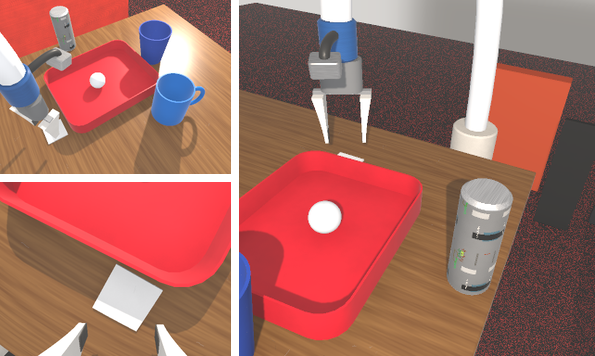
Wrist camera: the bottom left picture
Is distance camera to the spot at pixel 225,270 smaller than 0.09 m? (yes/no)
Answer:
No
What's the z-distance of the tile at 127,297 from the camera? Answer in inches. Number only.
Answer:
7.3
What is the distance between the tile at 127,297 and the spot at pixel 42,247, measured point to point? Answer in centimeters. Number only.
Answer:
9.5
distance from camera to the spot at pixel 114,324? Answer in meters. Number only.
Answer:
0.196
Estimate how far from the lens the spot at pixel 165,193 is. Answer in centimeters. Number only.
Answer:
16.2
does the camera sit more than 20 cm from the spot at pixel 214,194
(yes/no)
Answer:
No
